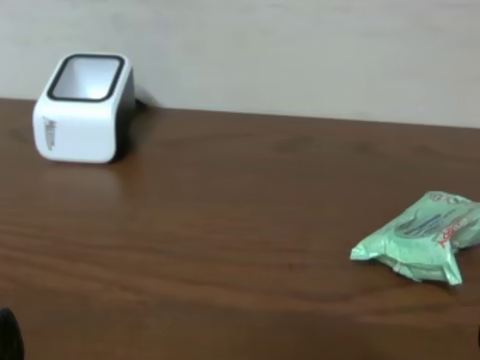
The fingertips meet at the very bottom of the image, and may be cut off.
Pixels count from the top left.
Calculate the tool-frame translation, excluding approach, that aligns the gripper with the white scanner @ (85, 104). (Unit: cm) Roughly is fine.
Move the gripper 16 cm left and 6 cm down.
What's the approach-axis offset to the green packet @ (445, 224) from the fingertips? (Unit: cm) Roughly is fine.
23 cm along the approach axis.
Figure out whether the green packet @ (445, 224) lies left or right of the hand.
Right, I think.
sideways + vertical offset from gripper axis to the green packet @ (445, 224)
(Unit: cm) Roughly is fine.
To line the gripper up with the green packet @ (445, 224) in its own frame, it should move 16 cm right and 11 cm down.
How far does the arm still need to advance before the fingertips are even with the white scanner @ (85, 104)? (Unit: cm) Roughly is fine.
Looks like 38 cm.
